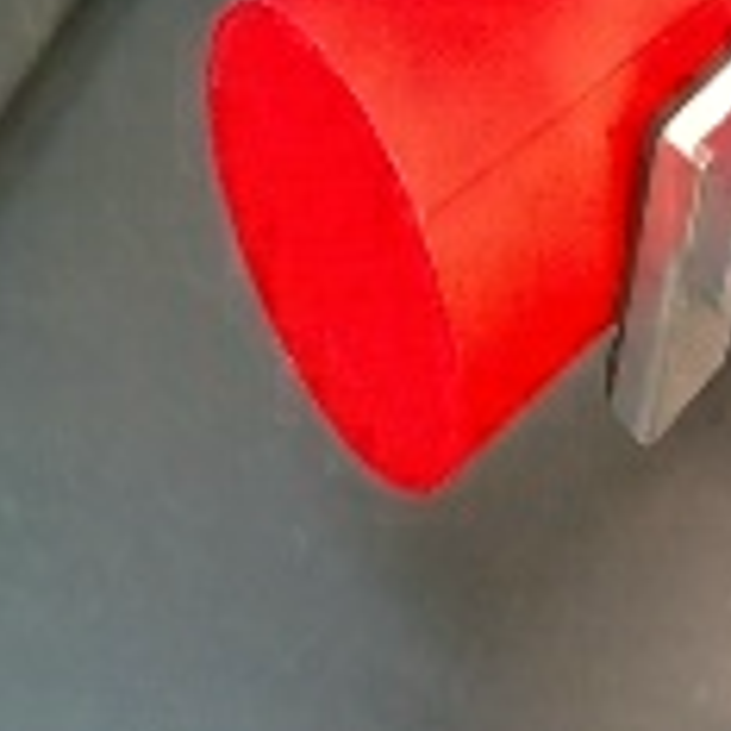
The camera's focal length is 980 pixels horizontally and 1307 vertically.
A string stretched from pixel (196, 521) to pixel (28, 353) would measure 5.2 cm.
The direct distance between pixel (502, 215) and pixel (565, 471) works out to 9.2 cm.
Along the camera's viewing axis, pixel (28, 353) is 22.0 cm out.
